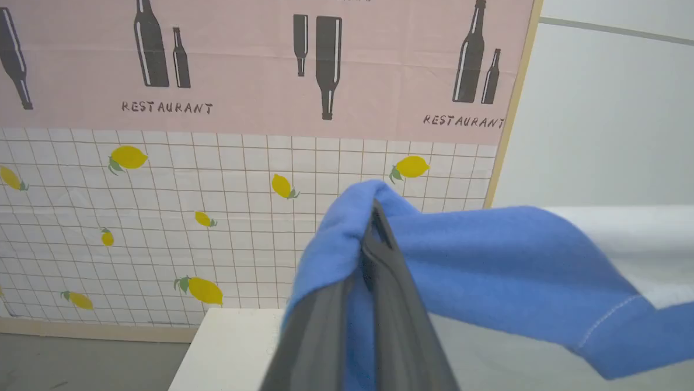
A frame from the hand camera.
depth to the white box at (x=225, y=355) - 66.1 centimeters.
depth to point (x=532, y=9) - 52.1 centimeters.
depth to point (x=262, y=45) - 51.3 centimeters.
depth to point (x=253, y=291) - 75.6 centimeters.
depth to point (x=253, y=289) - 75.2 centimeters.
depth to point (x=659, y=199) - 93.7 centimeters.
